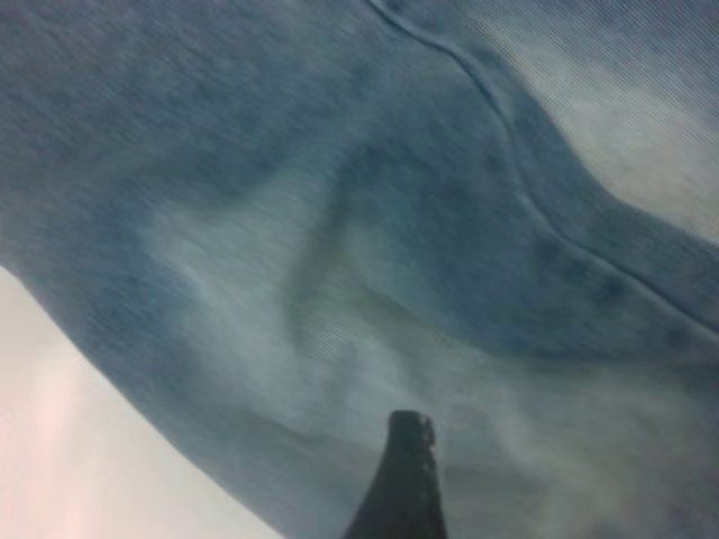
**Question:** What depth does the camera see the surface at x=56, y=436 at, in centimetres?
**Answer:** Looks like 25.5 centimetres.

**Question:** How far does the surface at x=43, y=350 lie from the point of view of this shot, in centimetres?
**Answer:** About 25.6 centimetres.

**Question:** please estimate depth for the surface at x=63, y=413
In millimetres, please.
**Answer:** Around 255 millimetres.

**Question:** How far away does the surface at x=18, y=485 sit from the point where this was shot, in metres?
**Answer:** Maybe 0.255 metres.

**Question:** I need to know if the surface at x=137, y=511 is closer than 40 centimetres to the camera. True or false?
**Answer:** true

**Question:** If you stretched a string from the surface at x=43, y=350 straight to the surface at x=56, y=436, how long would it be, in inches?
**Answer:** They're about 1.3 inches apart.

